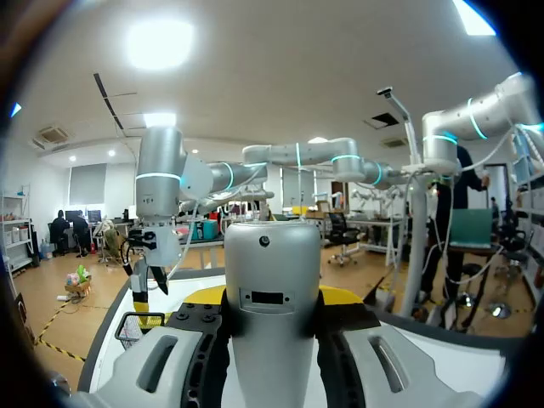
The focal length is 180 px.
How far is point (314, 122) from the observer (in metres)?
3.133

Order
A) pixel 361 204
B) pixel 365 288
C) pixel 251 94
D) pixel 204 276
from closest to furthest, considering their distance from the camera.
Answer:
pixel 204 276 < pixel 365 288 < pixel 251 94 < pixel 361 204

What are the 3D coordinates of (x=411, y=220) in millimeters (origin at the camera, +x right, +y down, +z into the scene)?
(3053, 231, 3221)

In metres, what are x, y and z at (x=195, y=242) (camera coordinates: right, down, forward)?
(-0.702, 0.282, 1.445)

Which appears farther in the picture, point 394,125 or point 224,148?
point 224,148

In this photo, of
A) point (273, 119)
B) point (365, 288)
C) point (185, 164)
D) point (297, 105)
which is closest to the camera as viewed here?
point (185, 164)

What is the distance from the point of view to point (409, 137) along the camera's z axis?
76.1cm

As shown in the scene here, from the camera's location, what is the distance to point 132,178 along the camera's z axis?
365.9 centimetres

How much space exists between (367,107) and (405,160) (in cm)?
237.6

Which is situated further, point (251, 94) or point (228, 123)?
point (228, 123)

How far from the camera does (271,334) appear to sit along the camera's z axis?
7.0 centimetres

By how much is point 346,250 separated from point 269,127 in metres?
2.944

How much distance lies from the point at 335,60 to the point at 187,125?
281.0 cm

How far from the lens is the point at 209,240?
4.988 feet

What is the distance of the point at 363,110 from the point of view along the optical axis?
8.083ft

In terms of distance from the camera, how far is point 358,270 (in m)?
2.511

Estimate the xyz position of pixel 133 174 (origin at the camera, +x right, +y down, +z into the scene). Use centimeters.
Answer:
(-388.9, -96.9, 367.1)

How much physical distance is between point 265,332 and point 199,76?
8.249 ft

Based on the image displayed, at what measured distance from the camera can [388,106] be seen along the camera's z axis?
2.146m

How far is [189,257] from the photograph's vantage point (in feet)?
10.629

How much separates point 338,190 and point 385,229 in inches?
111.36

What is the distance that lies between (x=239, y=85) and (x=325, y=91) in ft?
3.970

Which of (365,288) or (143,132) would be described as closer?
(365,288)
